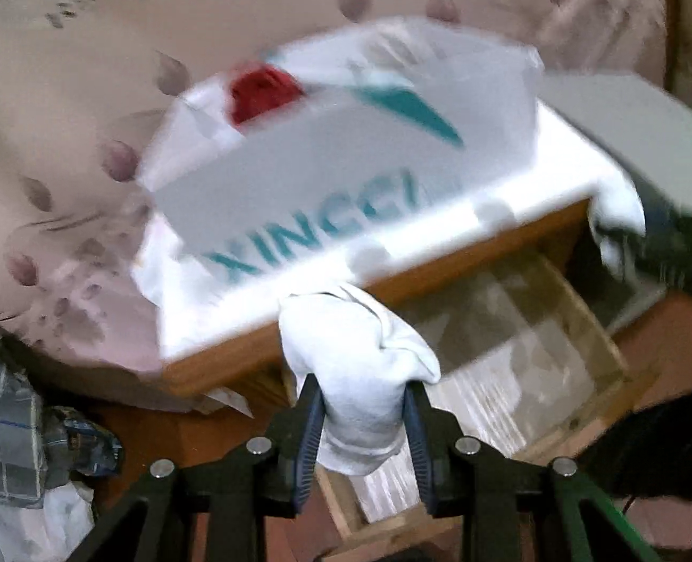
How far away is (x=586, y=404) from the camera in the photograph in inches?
12.07

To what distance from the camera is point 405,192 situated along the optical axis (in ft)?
0.74

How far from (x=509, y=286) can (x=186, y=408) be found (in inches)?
27.96

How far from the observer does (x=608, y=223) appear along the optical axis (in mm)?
196

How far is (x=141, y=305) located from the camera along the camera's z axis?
534 millimetres

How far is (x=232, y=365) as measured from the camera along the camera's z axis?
223mm

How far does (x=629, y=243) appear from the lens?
183mm

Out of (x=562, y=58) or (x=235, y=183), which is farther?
(x=562, y=58)

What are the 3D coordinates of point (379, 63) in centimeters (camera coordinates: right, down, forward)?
(3.1, -22.1, 27.5)

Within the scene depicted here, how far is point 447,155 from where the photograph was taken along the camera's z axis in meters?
0.21

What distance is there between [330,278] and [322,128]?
107mm

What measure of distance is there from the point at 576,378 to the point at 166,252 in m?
0.52

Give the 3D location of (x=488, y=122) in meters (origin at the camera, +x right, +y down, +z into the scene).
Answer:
(0.099, -0.113, 0.195)

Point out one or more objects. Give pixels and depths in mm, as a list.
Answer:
- white bundled underwear (363, 386): 113 mm
- open drawer (543, 349): 371 mm

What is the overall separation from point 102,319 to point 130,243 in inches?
6.61

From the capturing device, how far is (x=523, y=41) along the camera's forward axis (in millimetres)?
448

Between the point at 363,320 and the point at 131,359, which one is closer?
the point at 363,320

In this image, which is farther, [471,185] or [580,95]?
[580,95]
